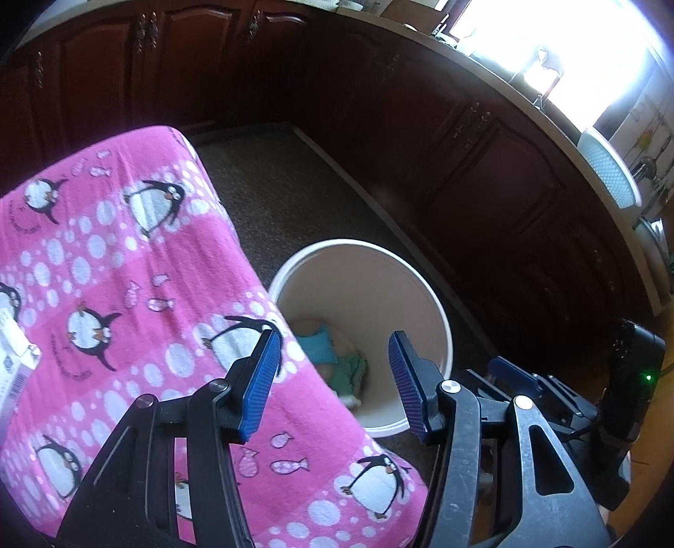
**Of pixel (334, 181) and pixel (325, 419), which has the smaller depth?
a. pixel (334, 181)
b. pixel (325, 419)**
b

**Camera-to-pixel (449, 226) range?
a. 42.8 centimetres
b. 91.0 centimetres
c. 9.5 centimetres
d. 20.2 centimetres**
b

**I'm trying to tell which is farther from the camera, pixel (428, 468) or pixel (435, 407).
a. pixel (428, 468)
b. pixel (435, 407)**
a

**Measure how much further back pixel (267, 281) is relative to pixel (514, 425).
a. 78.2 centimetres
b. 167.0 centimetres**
a

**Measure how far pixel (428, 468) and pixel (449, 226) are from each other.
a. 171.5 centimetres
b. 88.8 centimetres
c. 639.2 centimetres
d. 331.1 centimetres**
b

